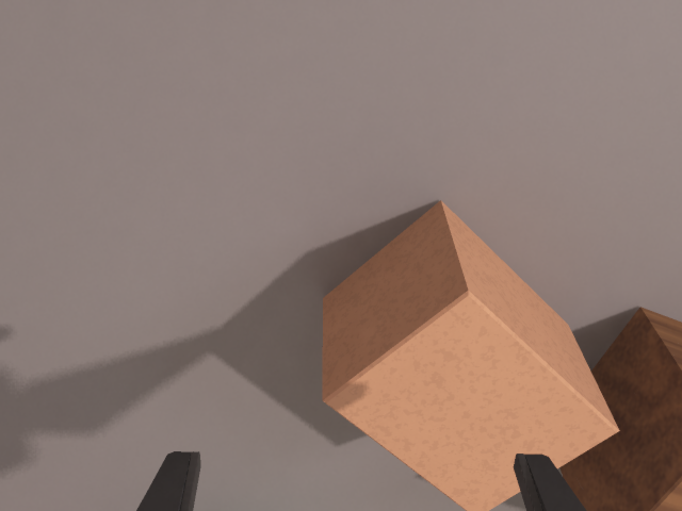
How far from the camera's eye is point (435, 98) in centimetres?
21.2

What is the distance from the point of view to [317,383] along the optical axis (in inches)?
10.42

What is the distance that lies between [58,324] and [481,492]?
0.488 feet

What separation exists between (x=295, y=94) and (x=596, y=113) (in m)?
0.087

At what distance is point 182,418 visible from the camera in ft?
0.893

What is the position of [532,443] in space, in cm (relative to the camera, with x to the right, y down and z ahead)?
(5.4, 5.3, 21.0)

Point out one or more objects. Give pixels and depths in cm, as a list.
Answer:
- cube (677, 423): 21.5 cm
- box (457, 363): 19.5 cm

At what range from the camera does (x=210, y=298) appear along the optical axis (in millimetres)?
245

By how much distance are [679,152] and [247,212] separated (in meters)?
0.130

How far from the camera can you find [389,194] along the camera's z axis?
22.7 cm

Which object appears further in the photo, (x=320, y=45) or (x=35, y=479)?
(x=35, y=479)

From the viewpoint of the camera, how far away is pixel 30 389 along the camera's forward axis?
0.866 ft

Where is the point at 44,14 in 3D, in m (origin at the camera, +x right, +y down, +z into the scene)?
(-0.080, -0.065, 0.198)

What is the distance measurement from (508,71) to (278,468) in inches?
6.71

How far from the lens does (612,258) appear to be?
240 millimetres

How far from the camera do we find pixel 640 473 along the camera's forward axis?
22.2cm

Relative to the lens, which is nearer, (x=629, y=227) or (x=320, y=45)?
(x=320, y=45)
